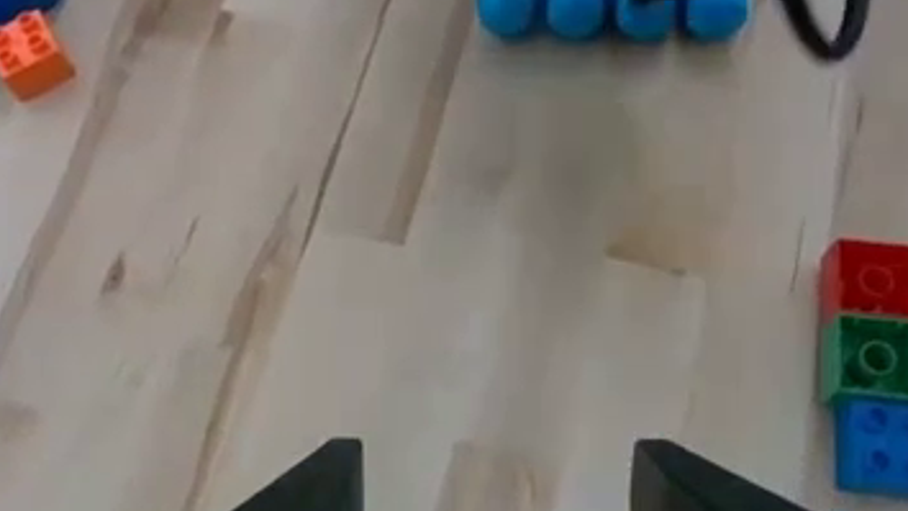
jaw tip to the chunky green plastic brick near (x=870, y=353) distance: 258 millimeters.
the tiny blue one-stud block near (x=888, y=432) forward separation from the fingertips along the approach axis: 174 millimeters.
